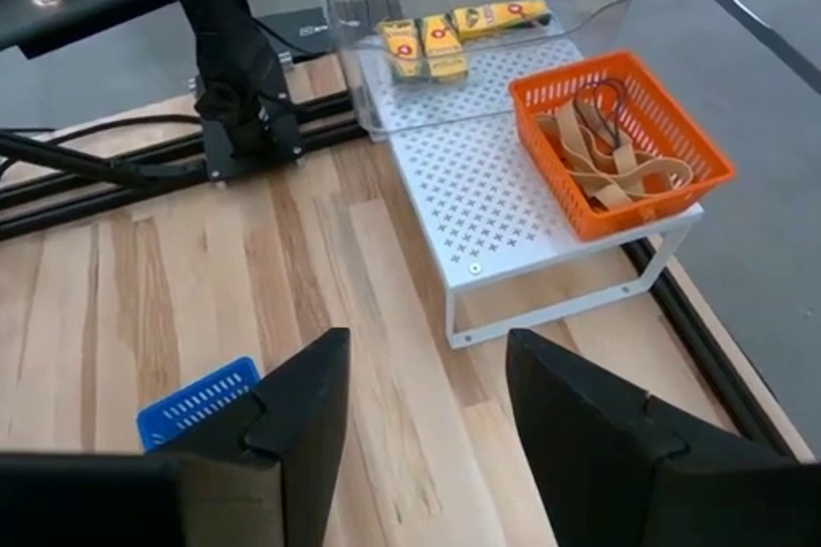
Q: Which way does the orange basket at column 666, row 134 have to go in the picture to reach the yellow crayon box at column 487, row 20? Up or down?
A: Up
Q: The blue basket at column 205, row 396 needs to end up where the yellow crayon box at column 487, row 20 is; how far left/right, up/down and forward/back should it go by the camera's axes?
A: 27.7cm to the right, then 38.4cm up, then 7.7cm forward
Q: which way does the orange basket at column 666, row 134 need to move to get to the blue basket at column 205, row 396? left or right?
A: Left
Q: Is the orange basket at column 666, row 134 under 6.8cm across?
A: No
